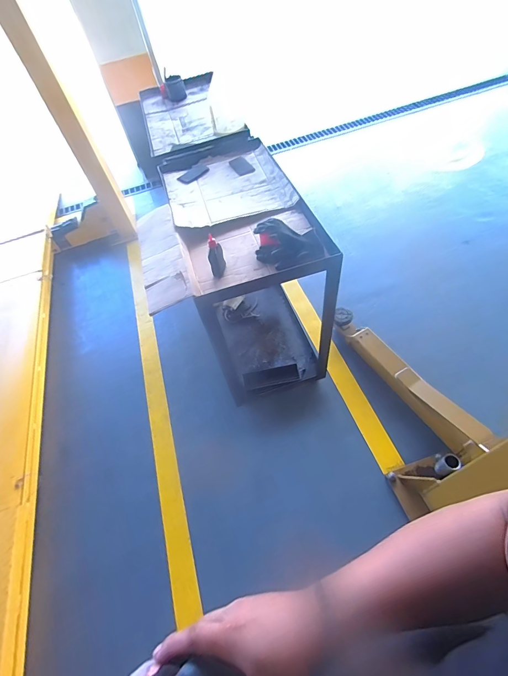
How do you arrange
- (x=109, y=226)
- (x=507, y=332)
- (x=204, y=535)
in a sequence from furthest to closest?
(x=109, y=226) → (x=507, y=332) → (x=204, y=535)

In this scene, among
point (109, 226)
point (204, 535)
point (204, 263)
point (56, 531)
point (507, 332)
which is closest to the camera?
point (204, 263)

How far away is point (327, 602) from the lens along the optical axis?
1.163 feet

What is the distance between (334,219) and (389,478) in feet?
5.738

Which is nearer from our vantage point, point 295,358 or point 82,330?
point 295,358

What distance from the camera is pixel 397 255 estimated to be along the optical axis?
211.2 centimetres

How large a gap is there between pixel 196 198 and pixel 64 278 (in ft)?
5.069

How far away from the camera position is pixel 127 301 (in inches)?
82.85

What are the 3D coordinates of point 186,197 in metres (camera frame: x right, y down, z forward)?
(-0.254, -0.530, 1.245)

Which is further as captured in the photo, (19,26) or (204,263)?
(19,26)

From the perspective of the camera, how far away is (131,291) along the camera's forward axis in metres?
2.140

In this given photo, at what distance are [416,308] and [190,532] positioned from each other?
6.166ft

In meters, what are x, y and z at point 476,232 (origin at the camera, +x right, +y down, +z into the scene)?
(1.268, -0.600, 1.890)

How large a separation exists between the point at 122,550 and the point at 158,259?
1.411 metres

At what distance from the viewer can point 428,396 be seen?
4.595 feet

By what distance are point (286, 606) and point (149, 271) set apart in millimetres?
923

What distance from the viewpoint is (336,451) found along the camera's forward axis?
151.2 centimetres

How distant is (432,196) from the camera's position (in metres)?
2.217

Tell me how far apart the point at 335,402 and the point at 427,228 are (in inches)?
48.26

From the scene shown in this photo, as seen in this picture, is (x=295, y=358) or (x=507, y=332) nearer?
(x=295, y=358)

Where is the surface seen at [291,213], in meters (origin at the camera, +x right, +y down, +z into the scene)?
(0.131, -0.430, 1.143)

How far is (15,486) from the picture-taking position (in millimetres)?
1374

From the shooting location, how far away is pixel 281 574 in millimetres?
1336
